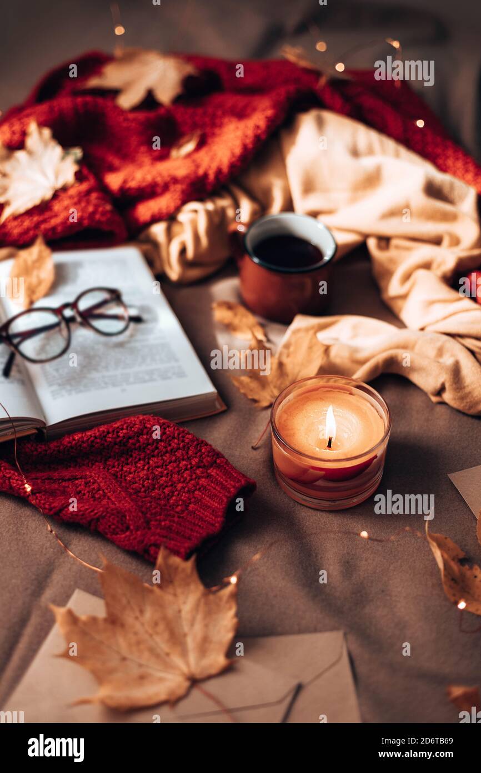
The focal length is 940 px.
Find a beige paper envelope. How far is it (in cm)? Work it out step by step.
Position in the image: (312, 674)
Endpoints: (261, 637), (361, 721)
Size in pixels = sqrt((361 - 261)^2 + (721 - 637)^2) = 131 px
Physical size: about 8.6 cm
Distance = focal length * physical size / size in pixels = 940 * 8.6 / 131 = 61.7 cm
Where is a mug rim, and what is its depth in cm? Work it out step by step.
Position in the image: (286, 267)
Endpoints: (243, 243), (336, 249)
Size in pixels = sqrt((336 - 243)^2 + (249 - 243)^2) = 93 px
Physical size: about 8.0 cm
Distance = focal length * physical size / size in pixels = 940 * 8.0 / 93 = 80.9 cm
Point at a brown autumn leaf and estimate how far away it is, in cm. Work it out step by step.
Position in the image: (152, 634)
Endpoints: (61, 656), (235, 600)
Size in pixels = sqrt((235 - 61)^2 + (656 - 600)^2) = 183 px
Physical size: about 12.0 cm
Distance = focal length * physical size / size in pixels = 940 * 12.0 / 183 = 61.6 cm
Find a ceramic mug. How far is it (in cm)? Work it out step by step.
Position in the image: (283, 279)
Endpoints: (282, 321), (285, 212)
Size in pixels = sqrt((285 - 282)^2 + (321 - 212)^2) = 109 px
Physical size: about 9.7 cm
Distance = focal length * physical size / size in pixels = 940 * 9.7 / 109 = 83.7 cm
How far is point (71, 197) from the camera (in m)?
0.875
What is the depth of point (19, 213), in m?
0.872
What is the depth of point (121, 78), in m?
0.969
